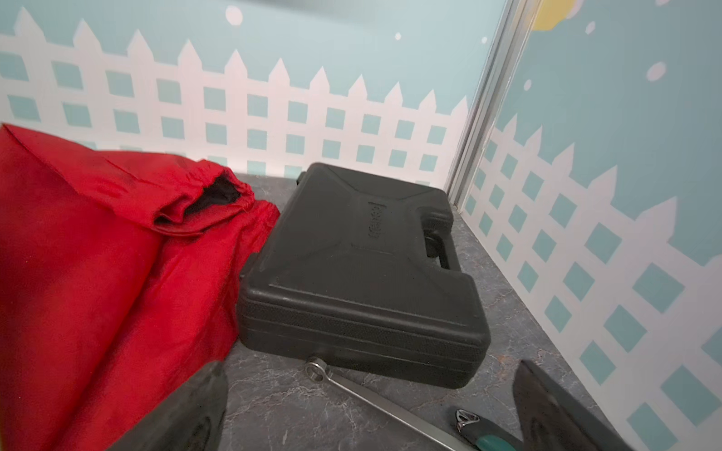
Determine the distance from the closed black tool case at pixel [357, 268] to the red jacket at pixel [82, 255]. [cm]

19.1 cm.

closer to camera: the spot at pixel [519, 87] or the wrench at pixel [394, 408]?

The wrench at pixel [394, 408].

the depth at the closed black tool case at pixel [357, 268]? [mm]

252 mm.

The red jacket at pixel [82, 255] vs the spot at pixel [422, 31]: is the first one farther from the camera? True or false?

False.

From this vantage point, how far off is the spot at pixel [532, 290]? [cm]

38.9 cm.

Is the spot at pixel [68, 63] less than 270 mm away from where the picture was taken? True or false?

False.

